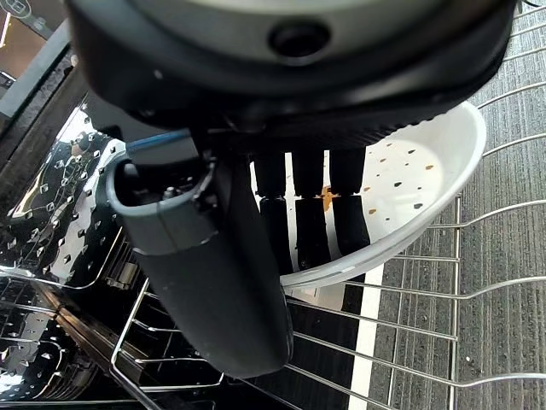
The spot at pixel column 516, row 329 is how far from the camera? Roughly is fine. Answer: Approximately 0.42 meters.
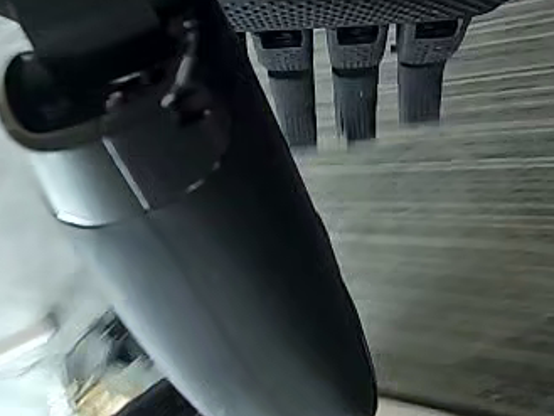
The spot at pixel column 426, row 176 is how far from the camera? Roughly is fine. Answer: Approximately 0.70 meters.
